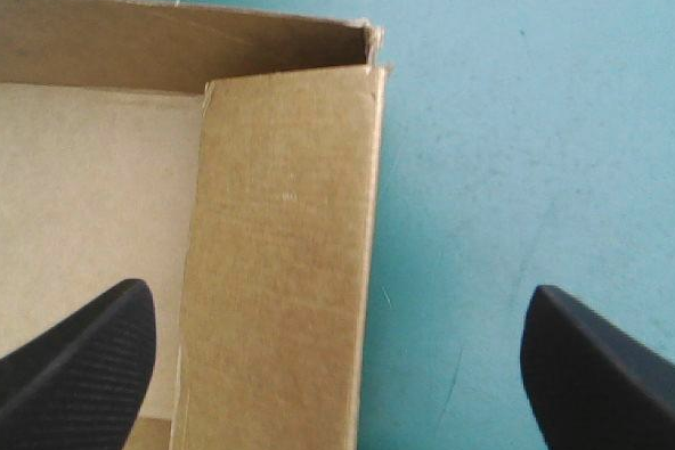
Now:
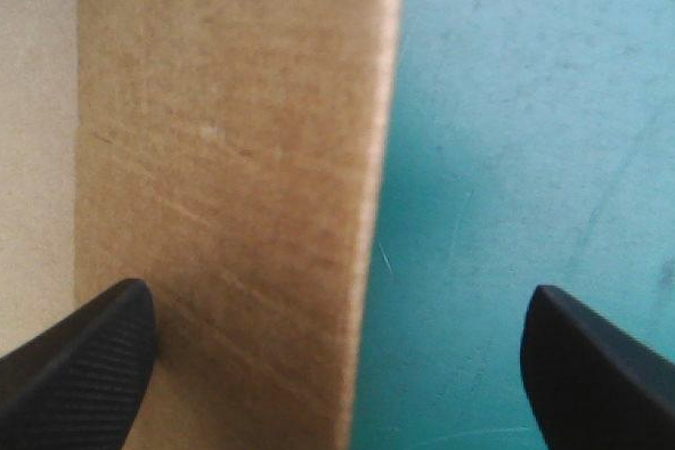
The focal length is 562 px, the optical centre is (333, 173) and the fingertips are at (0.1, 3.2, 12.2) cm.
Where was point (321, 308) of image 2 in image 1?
[350, 265]
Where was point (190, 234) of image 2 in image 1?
[274, 250]
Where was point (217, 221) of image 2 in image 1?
[292, 240]
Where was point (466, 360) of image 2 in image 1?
[445, 367]
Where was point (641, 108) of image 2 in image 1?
[544, 197]
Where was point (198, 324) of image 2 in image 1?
[279, 297]
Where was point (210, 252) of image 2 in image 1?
[287, 256]
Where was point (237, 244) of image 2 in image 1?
[304, 248]
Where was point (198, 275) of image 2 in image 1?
[280, 270]
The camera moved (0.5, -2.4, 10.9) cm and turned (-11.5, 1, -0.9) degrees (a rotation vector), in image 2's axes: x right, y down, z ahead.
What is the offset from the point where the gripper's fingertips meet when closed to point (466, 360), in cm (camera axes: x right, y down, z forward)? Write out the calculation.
Match in image 1: (445, 367)
Lens distortion: small
With the camera's turn undone = (445, 367) rotated by (11.5, -1, 0.9) degrees = (428, 249)
Disparity in y = 249 - 360 = -111 px
Pixels from centre = 249 - 173 = 76 px
Depth = (focal length * move down - pixels from centre * move ahead) / disparity = (562 * (-2.4) - 76 * 10.9) / (-111) = (-1348.8 - 828.4) / (-111) = -2177.2 / (-111) = 19.6 cm
Right of the camera = (x - centre x) * depth / focal length = (466 - 333) * 19.6 / 562 = 4.6 cm
Down from the camera = (y - centre y) * depth / focal length = (360 - 173) * 19.6 / 562 = 6.5 cm
Offset = (right, down, depth) - fingertips = (4.6, 6.5, 19.6) - (0.1, 3.2, 12.2) = (4.5, 3.3, 7.4) cm
Would closing now pinch that exact spot? no
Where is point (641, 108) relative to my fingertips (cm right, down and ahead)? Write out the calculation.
Match in image 1: (544, 197)
Lens distortion: small
With the camera's turn undone = (544, 197) rotated by (11.5, -1, 0.9) degrees = (536, 87)
Disparity in x = 536 - 641 = -105 px
Pixels from centre = 536 - 333 = 203 px
Depth = (focal length * move right - pixels from centre * move ahead) / disparity = (562 * 0.5 - 203 * 10.9) / (-105) = (281 - 2212.7) / (-105) = -1931.7 / (-105) = 18.4 cm
Right of the camera = (x - centre x) * depth / focal length = (641 - 333) * 18.4 / 562 = 10.1 cm
Down from the camera = (y - centre y) * depth / focal length = (108 - 173) * 18.4 / 562 = -2.1 cm
Offset = (right, down, depth) - fingertips = (10.1, -2.1, 18.4) - (0.1, 3.2, 12.2) = (10.0, -5.3, 6.2) cm
Would closing now pinch that exact spot? no
